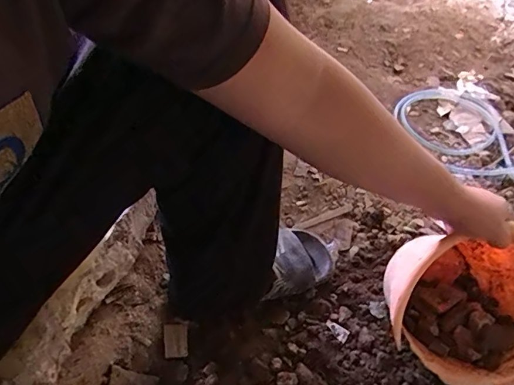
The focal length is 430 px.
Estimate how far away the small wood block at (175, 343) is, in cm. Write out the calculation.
Edges: (175, 323), (175, 358)
Real size ~ 5.6 cm
Apparent size = 358 - 323 = 35 px
Distance from the camera = focal length * real size / apparent size = 430 * 5.6 / 35 = 68.8 cm
